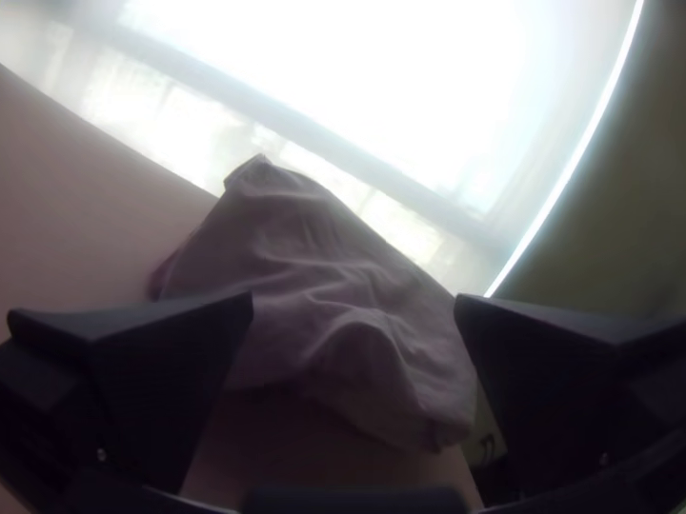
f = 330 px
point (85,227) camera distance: 269 mm
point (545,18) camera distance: 515 mm
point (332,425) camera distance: 262 mm
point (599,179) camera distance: 669 mm
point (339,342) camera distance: 186 mm
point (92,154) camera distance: 379 mm
